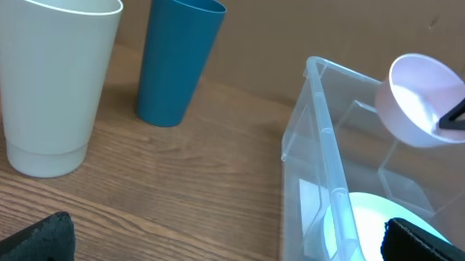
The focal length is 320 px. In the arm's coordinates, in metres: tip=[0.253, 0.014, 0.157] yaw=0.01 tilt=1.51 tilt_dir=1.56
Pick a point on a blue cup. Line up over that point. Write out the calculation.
Blue cup: at (187, 14)
Where the gripper would land: below the picture
Offset right in the picture ≈ -0.047 m
Offset up in the picture ≈ 0.281 m
Picture right, in the arm's axes = (cos(yaw), sin(yaw)) = (cos(0.01), sin(0.01)) = (1.000, 0.010)
Picture up, in the arm's axes = (-sin(yaw), cos(yaw)) = (-0.010, 1.000)
Move = offset right · picture right + offset up · picture up = -0.047 · (1.000, 0.010) + 0.281 · (-0.010, 1.000) = (-0.050, 0.281) m
Target = tip + move = (0.253, 0.014) + (-0.050, 0.281) = (0.203, 0.295) m
Length of the move = √((-0.050)² + 0.281²) = 0.285 m
Lined up already (within 0.02 m)? 0.285 ≥ 0.02, so no
